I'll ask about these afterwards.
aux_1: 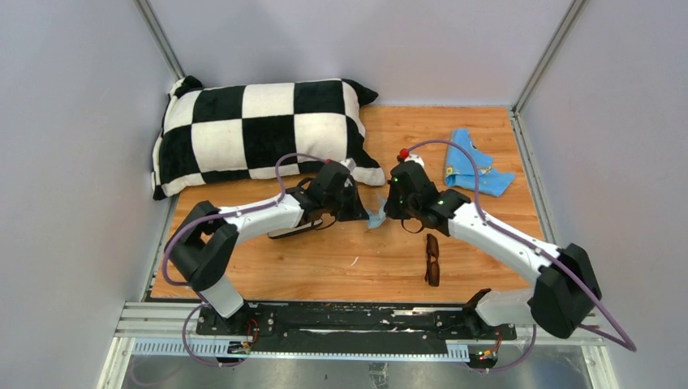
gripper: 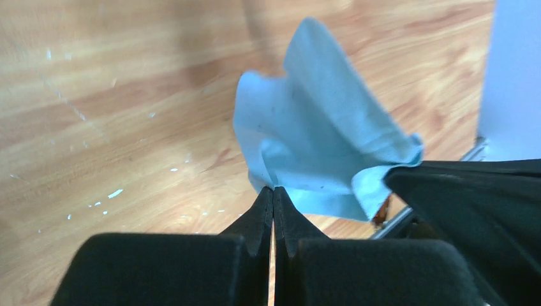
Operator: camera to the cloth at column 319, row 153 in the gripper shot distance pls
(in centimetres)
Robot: 14.2cm
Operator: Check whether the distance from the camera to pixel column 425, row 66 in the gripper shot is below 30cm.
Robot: no
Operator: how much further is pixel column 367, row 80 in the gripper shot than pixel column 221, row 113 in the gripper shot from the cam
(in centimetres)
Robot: 9.0cm
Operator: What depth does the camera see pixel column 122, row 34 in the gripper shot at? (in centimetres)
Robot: 15.2cm
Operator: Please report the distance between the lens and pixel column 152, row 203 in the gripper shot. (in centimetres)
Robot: 18.8cm
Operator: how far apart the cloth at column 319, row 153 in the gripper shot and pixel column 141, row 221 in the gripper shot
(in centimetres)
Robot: 13.0cm
